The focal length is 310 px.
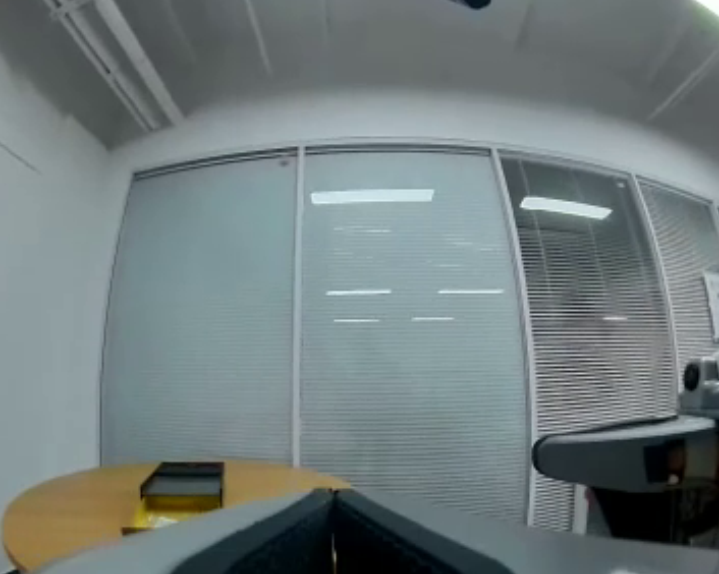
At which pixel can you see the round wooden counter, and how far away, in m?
(80, 524), 0.382 m

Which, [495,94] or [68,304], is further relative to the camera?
[495,94]

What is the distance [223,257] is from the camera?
1.515 m

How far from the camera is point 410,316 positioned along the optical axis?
4.732 ft

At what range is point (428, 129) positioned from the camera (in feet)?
5.962

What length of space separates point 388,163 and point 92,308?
1854 mm

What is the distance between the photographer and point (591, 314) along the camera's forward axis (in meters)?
1.499

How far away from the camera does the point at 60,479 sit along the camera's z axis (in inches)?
23.77

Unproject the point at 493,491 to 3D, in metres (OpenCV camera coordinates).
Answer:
(0.658, 0.933, 1.191)

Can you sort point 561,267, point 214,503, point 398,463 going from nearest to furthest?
point 214,503 → point 398,463 → point 561,267

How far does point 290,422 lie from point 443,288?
3.174 feet

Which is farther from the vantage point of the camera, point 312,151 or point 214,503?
point 312,151

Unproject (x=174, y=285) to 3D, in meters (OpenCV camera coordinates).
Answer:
(-0.967, -0.032, 1.459)

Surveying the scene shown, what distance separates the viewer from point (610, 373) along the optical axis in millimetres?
1398

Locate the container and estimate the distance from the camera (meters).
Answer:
(180,485), 0.617 meters

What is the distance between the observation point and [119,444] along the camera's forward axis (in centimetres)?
117.5

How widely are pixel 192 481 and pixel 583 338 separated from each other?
6.106 feet

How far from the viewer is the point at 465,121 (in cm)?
185.7

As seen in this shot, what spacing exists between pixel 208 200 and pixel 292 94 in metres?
0.916
